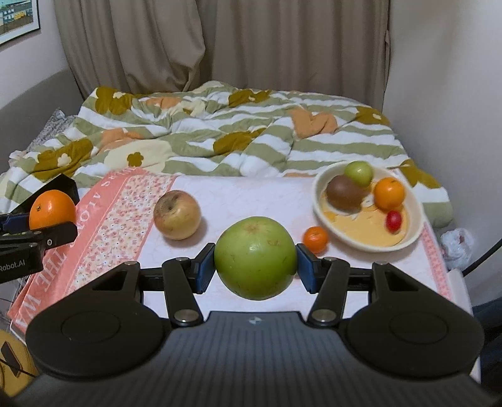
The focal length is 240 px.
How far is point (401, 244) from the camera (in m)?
0.277
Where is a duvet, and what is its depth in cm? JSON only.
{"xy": [219, 131], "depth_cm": 90.1}
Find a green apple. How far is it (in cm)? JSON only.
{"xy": [256, 257], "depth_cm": 11.1}
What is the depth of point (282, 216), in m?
0.367
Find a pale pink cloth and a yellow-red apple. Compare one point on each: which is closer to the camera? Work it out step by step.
Pale pink cloth: pixel (238, 200), depth ≈ 39.7 cm
Yellow-red apple: pixel (177, 214), depth ≈ 30.3 cm
Comparison: 30.3 < 39.7
Closer to the camera: yellow-red apple
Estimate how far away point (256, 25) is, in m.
1.100
